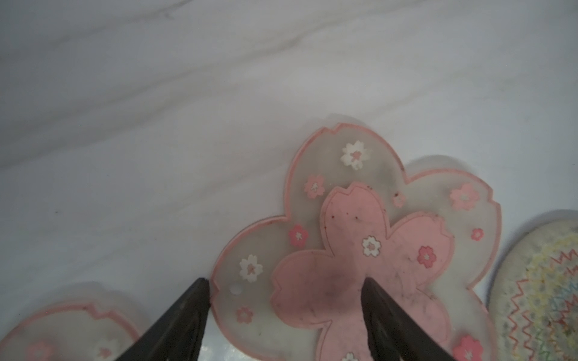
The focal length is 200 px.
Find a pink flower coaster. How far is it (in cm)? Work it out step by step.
Position in the image: (380, 223)
Endpoints: (230, 242), (498, 242)
Apparent span = 498 − 230 = 268 px
True span ≈ 14.7 cm
Depth = focal length × true span ÷ apparent span = 200 × 14.7 ÷ 268 = 11.0 cm
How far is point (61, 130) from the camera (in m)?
0.092
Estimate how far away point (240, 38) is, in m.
0.103
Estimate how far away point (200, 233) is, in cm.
9.7
